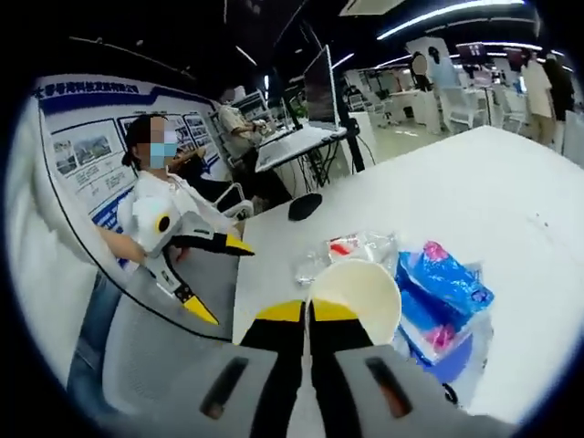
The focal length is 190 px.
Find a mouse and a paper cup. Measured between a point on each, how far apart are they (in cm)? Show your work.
Mouse: at (304, 206), depth ≈ 48.9 cm
Paper cup: at (356, 290), depth ≈ 11.9 cm
Gap in the image plane ≈ 7.7 cm
Depth gap = 48.9 − 11.9 = 37.0 cm
Total distance = √(gap in the image plane² + depth gap²) = √(7.7² + 37.0²) = 37.8 cm
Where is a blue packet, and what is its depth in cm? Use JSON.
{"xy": [443, 297], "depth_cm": 14.4}
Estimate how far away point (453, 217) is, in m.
0.276
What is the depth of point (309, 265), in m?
0.334
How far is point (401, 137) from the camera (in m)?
3.024
